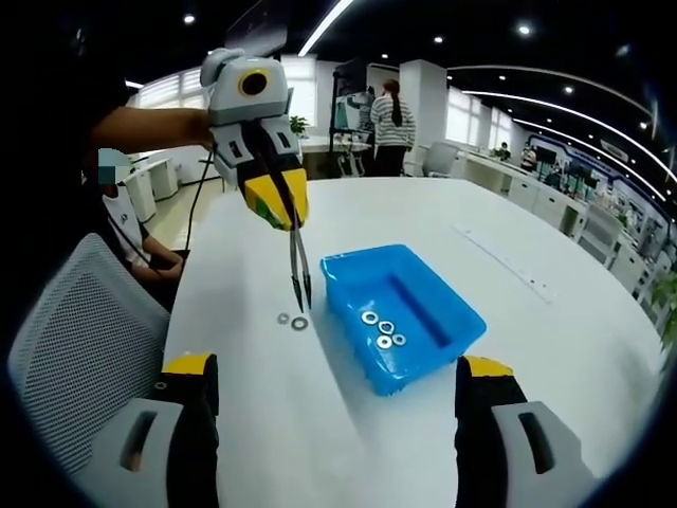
I'm trying to figure out if the spot at (472, 255) or the spot at (294, 107) is closer to the camera. Which?
A) the spot at (472, 255) B) the spot at (294, 107)
A
closer one? the spot at (431, 210) / the spot at (502, 396)
A) the spot at (431, 210) B) the spot at (502, 396)
B
At what distance from the camera does the spot at (416, 309) appear?
A) 267 mm B) 183 mm
A
Please tell me the depth of the spot at (195, 220) as seen from the camera.
A) 4567 mm B) 2116 mm C) 9856 mm
B
What is the depth value of the spot at (439, 430)?
A) 30 mm B) 306 mm C) 64 mm D) 140 mm
D
In three-dimensional space, how far apart are the spot at (472, 255) and the spot at (416, 309)?
A) 347 mm B) 214 mm
B
How much distance lies between the spot at (439, 430) and the spot at (431, 210), point to point?
A) 129 mm B) 265 mm C) 547 mm
C
